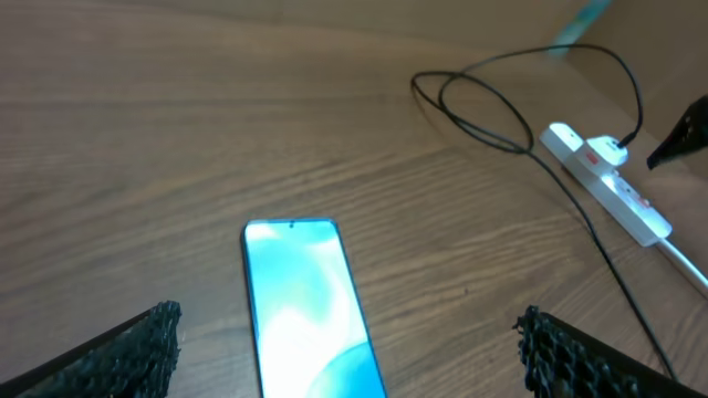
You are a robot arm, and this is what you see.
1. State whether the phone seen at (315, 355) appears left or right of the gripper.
Left.
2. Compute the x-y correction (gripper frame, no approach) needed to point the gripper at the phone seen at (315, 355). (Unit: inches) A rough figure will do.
Left by 1 inch, down by 5 inches.
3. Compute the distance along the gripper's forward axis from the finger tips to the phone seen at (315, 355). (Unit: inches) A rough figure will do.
4 inches.
